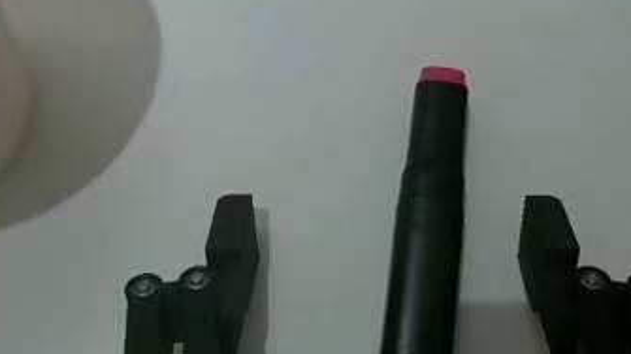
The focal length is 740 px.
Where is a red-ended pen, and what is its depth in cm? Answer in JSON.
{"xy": [428, 223], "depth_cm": 16.1}
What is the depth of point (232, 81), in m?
0.19
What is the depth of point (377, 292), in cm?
16.6
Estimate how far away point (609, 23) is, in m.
0.20
